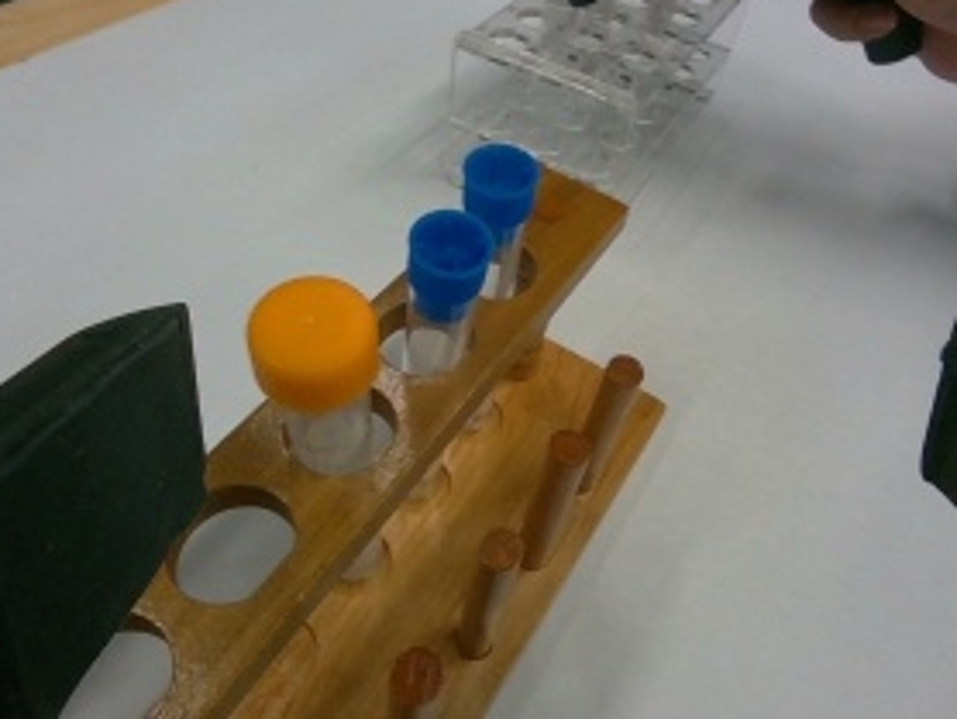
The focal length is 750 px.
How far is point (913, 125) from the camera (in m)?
0.423
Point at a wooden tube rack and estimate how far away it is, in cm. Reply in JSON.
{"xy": [301, 675], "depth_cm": 18.5}
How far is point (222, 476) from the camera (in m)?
0.142
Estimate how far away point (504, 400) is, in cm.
24.8
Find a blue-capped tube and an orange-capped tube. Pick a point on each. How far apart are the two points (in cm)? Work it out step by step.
Blue-capped tube: at (449, 256), depth ≈ 14.2 cm
Orange-capped tube: at (311, 335), depth ≈ 11.8 cm
Difference in the image plane ≈ 2.5 cm
Depth difference = 14.2 − 11.8 = 2.4 cm
Distance = √(difference in the image plane² + depth difference²) = √(2.5² + 2.4²) = 3.5 cm
